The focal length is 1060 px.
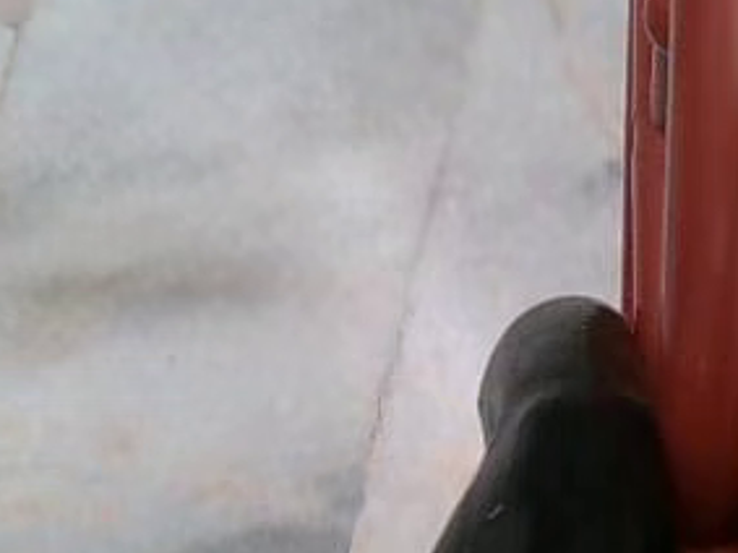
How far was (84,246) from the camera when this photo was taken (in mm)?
753

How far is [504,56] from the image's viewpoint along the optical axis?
756 millimetres

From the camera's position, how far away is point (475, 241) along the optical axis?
716 millimetres

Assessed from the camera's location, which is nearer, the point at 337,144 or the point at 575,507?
the point at 575,507

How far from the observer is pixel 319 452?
68.7 centimetres

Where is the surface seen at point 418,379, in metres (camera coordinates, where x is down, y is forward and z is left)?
(0.068, 0.692, -0.034)

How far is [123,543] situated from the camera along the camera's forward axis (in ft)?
2.248

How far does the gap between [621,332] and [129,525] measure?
0.651 meters

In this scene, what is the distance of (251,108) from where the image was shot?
76.9 centimetres

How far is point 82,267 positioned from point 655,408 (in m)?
0.711

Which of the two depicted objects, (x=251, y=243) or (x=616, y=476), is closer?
(x=616, y=476)

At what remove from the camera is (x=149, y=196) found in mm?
758

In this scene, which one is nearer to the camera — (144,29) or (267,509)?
(267,509)

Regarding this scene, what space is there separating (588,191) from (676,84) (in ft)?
2.175

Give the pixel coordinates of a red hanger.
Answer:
(726, 163)

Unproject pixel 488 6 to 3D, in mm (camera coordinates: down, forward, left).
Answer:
(-190, 769, -88)

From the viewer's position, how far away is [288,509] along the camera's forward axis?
678 millimetres
